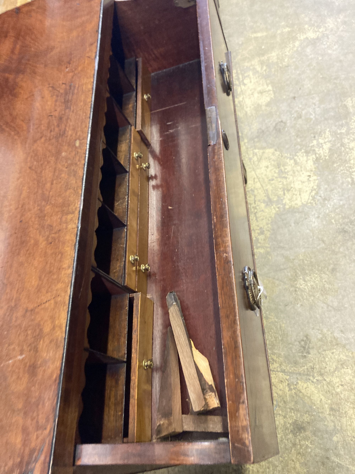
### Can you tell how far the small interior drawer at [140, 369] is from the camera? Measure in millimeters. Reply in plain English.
Along the camera's viewing axis, the small interior drawer at [140, 369] is 693 mm out.

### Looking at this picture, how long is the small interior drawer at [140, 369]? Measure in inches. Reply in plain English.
At its longest, the small interior drawer at [140, 369] measures roughly 9.1 in.

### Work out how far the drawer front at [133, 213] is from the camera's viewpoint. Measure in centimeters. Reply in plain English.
Along the camera's viewing axis, the drawer front at [133, 213] is 79.9 cm out.

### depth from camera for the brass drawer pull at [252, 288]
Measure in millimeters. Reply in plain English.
The brass drawer pull at [252, 288] has a depth from the camera of 677 mm.

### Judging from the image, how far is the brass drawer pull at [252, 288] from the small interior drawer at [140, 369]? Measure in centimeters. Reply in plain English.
distance from the brass drawer pull at [252, 288] to the small interior drawer at [140, 369] is roughly 21.5 cm

